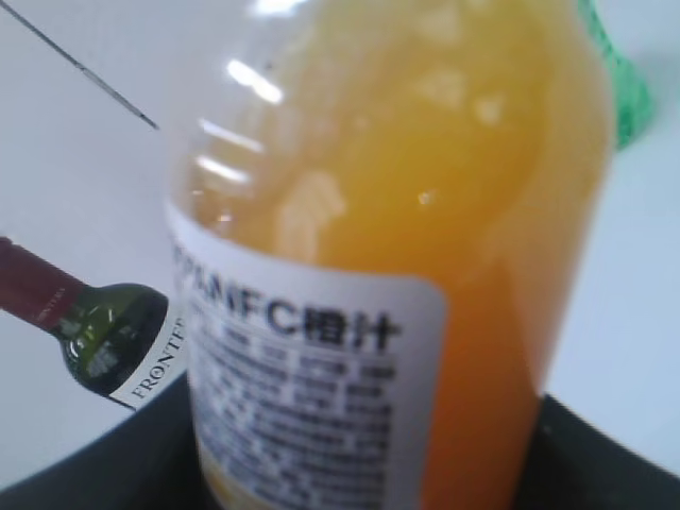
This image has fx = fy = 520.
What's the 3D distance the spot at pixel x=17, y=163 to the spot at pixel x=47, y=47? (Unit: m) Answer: I'd say 0.084 meters.
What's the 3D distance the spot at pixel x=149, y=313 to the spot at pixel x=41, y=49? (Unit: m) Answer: I'd say 0.203 meters.
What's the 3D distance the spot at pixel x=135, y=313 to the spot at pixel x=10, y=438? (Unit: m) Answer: I'd say 0.268 meters.
